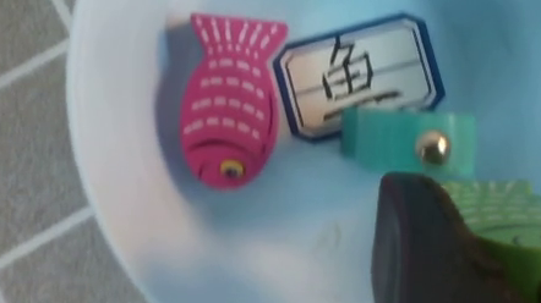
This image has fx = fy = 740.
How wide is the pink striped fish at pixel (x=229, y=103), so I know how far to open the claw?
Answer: 0.9 inches
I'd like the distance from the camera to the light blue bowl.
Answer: 5.7 inches
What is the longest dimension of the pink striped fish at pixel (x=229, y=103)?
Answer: 1.5 inches
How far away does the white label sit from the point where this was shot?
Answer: 7.1 inches
